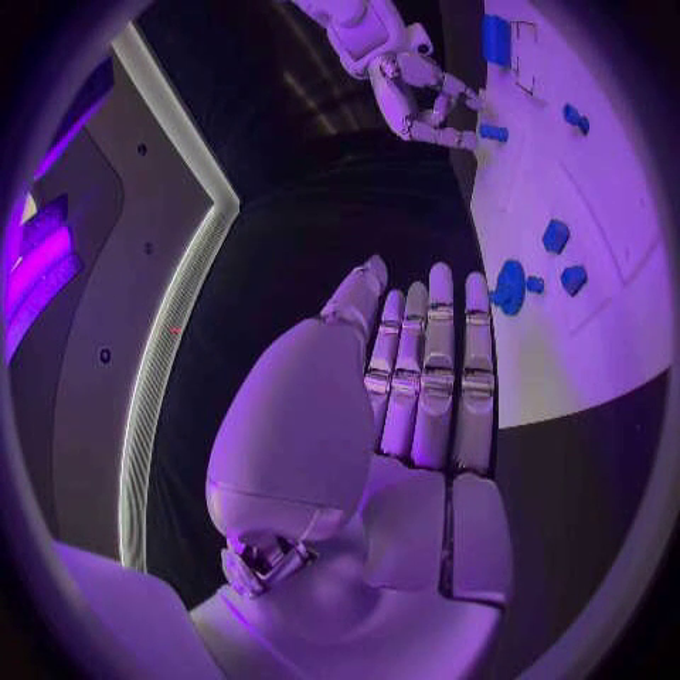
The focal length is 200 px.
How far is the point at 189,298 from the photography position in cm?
122.4

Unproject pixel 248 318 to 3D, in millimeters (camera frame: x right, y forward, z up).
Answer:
(-487, 939, 96)

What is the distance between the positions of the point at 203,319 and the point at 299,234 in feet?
2.68

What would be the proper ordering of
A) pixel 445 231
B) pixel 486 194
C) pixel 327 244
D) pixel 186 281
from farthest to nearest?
pixel 186 281 > pixel 327 244 > pixel 445 231 > pixel 486 194

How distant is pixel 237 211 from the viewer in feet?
5.04

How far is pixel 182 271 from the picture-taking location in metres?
1.17

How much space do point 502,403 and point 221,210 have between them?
6.736ft

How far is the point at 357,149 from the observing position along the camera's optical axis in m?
1.01

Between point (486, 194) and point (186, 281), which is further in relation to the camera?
point (186, 281)

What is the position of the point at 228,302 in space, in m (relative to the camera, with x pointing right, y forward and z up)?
(-0.694, 1.060, 0.190)

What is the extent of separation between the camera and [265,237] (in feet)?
3.72

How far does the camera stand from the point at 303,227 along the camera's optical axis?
3.313 ft

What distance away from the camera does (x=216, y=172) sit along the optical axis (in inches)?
50.94

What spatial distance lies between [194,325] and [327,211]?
1118 mm

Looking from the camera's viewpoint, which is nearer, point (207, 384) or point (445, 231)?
point (445, 231)

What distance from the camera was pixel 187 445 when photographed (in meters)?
0.85

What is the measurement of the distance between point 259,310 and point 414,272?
0.74 meters

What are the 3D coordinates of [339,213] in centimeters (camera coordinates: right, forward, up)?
(-1.1, 94.0, 54.5)

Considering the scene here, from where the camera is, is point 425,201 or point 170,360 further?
point 170,360

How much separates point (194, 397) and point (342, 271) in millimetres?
1023

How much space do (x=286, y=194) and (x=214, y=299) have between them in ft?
2.61

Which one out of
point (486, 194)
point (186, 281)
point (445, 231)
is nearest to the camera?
point (486, 194)

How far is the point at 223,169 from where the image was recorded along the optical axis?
52.97 inches
